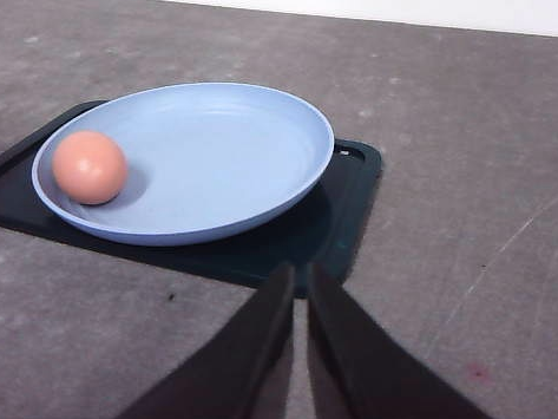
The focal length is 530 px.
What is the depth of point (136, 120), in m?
0.42
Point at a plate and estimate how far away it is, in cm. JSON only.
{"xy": [223, 156], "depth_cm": 39.4}
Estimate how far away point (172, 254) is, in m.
0.31
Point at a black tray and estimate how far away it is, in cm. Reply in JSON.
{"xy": [320, 230], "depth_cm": 33.2}
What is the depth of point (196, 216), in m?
0.34
